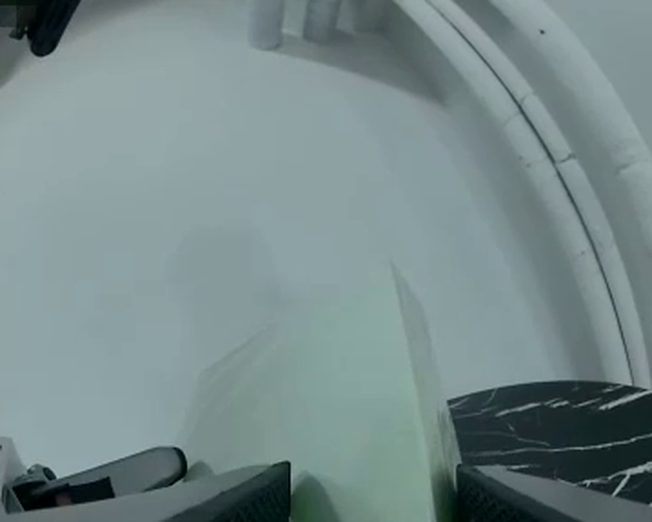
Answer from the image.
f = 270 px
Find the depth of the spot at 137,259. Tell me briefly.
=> 0.626 m, roughly.
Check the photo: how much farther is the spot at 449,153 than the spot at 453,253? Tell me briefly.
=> 0.117 m behind.
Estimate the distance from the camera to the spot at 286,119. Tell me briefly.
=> Maybe 0.800 m.
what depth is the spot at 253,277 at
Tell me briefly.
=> Approximately 0.650 m.
